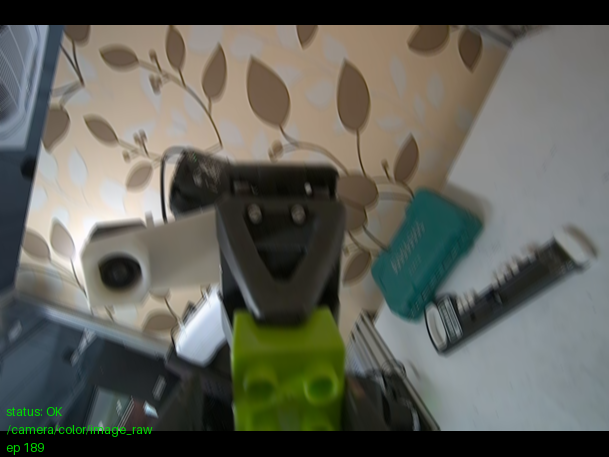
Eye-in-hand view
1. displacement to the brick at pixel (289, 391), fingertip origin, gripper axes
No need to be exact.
For the tool tip to get to the brick at pixel (289, 391), move it 1 cm to the right, 1 cm up and 1 cm back.
